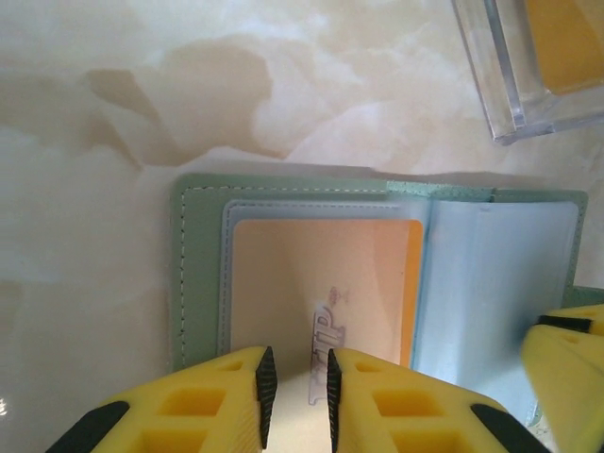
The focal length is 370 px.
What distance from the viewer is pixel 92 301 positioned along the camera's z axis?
0.265 ft

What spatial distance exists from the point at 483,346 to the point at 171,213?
10.9 centimetres

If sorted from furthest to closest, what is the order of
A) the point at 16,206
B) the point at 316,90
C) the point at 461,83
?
the point at 461,83, the point at 316,90, the point at 16,206

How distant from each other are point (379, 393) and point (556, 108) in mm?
134

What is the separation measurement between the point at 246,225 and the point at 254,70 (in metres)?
0.037

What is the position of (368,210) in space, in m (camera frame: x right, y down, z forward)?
(0.020, -0.005, 0.103)

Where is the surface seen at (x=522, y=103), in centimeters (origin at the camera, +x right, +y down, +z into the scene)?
(8.1, -4.5, 13.1)

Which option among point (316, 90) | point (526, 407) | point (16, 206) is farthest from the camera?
point (526, 407)

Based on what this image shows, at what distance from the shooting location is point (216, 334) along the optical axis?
0.310 feet

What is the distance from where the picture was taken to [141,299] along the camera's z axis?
85 millimetres

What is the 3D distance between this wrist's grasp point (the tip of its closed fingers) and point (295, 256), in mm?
28

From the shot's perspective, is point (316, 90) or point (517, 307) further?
point (517, 307)

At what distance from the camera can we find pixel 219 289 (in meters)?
0.092

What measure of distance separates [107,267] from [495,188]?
12.7 cm

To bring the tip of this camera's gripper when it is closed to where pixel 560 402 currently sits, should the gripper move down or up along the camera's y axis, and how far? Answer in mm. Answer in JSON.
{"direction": "down", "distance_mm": 18}

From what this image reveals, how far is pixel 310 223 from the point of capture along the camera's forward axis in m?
0.097

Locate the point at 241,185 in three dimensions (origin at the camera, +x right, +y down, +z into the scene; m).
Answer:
(-0.013, -0.011, 0.091)

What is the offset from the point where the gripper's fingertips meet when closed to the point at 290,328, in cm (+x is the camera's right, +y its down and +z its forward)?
(-0.2, -0.8, 0.4)

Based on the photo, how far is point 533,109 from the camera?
135 millimetres

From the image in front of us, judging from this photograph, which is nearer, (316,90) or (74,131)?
(74,131)

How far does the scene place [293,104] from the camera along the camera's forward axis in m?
0.094

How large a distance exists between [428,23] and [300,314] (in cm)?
9.2

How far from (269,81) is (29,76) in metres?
0.049

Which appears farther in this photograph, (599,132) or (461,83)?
(599,132)

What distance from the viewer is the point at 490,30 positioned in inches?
4.68

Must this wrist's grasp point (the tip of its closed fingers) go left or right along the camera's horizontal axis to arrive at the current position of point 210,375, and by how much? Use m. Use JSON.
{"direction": "left", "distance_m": 0.018}

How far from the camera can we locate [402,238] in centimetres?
10.8
